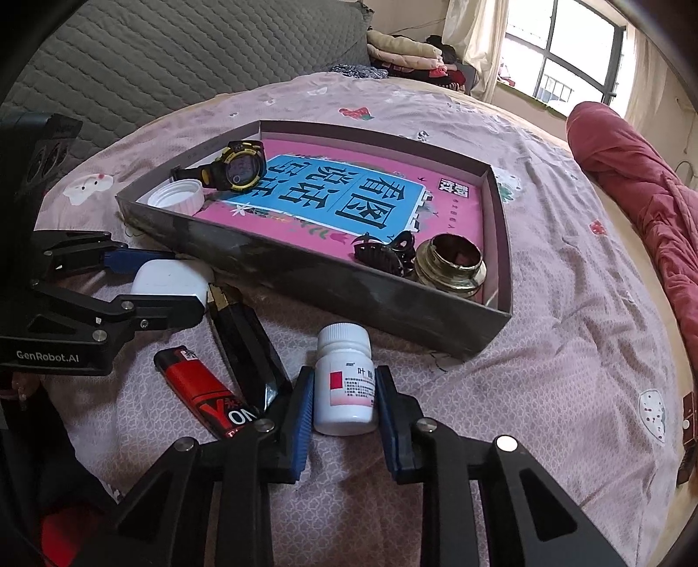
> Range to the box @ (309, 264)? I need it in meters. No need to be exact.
0.12 m.
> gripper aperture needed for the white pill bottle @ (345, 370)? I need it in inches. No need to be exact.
1 in.
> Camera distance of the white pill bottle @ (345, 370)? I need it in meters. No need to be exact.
0.10 m.
